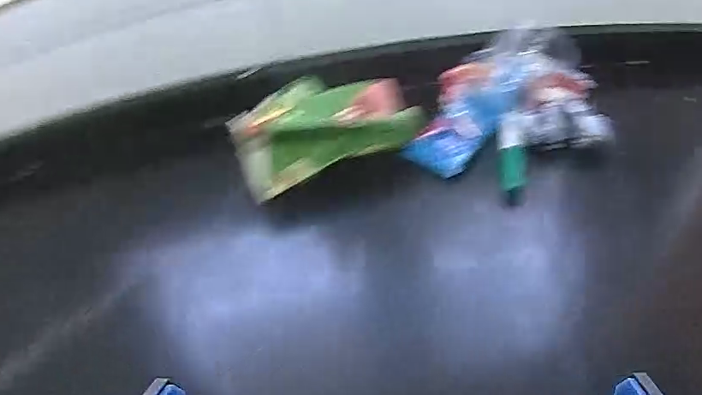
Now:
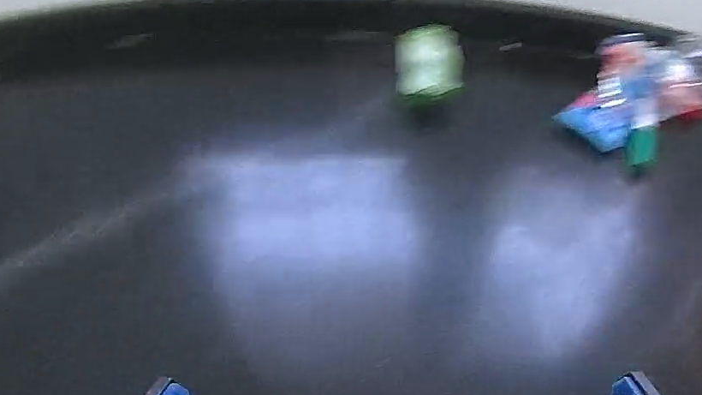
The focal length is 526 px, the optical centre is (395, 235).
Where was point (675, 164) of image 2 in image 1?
[555, 171]
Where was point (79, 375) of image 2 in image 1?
out of view
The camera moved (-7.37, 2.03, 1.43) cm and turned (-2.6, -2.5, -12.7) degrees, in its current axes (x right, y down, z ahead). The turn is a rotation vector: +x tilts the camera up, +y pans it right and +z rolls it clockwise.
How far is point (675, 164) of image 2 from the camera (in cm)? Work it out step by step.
In image 1: (555, 171)
Lens distortion: too large to triangulate
Depth ≈ 38.9 cm
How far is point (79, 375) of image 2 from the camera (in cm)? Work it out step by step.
In image 1: out of view, so can't triangulate
Depth ≈ 23.4 cm
